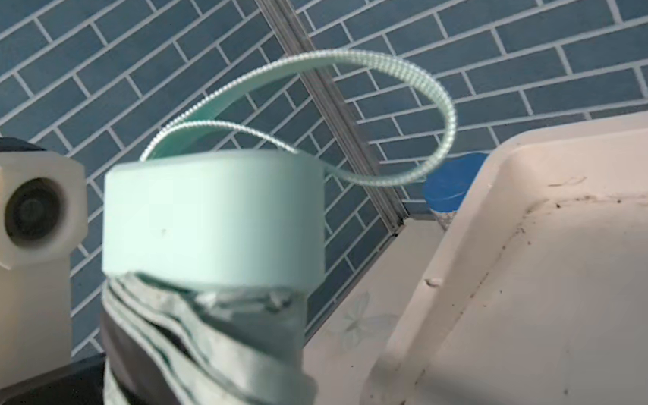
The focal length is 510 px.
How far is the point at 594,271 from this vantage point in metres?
0.290

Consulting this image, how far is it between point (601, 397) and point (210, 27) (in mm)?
712

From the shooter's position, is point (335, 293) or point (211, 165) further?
point (335, 293)

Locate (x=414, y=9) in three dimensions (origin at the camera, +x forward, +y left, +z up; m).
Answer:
(0.715, -0.114, 0.241)

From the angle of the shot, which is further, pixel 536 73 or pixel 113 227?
pixel 536 73

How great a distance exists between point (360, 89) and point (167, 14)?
0.333 m

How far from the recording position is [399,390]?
0.905 ft

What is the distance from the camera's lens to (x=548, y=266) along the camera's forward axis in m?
0.307

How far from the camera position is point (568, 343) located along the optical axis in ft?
0.854

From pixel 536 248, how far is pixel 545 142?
6.0 centimetres

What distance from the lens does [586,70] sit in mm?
645

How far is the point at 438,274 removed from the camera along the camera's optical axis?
0.310m

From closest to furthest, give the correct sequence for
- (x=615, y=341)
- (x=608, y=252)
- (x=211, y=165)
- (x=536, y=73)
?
(x=211, y=165)
(x=615, y=341)
(x=608, y=252)
(x=536, y=73)

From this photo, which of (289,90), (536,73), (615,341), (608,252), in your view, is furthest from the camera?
(289,90)

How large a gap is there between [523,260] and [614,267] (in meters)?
0.045

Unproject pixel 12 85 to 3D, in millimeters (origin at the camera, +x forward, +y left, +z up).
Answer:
(608, 412, 144)

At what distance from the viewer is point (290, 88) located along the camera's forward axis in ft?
2.885

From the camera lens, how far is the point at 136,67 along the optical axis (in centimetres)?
71.7

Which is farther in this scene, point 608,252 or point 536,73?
point 536,73

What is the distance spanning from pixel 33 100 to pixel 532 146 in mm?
595

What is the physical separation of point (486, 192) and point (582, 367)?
11.6 centimetres

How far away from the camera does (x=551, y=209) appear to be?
1.137 ft

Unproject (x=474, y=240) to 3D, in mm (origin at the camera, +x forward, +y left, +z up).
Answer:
(324, -84, -20)
